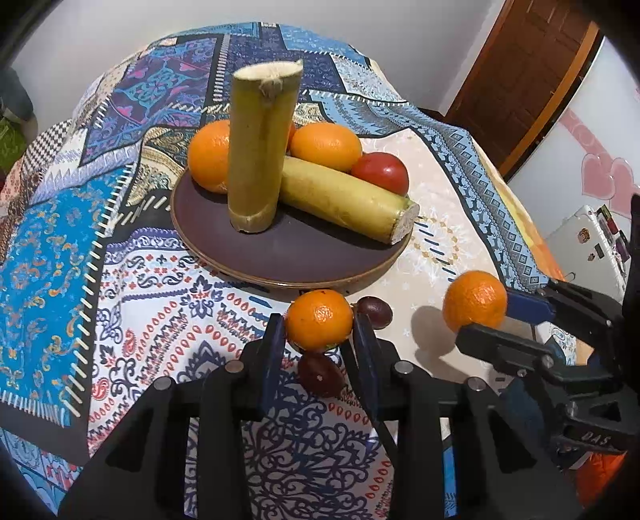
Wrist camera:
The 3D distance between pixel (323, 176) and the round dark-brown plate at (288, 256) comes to 2.3 in.
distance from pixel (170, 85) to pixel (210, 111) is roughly 4.5 in
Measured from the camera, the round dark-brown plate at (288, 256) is 6.3 in away.
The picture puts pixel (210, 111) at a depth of 10.0 in.
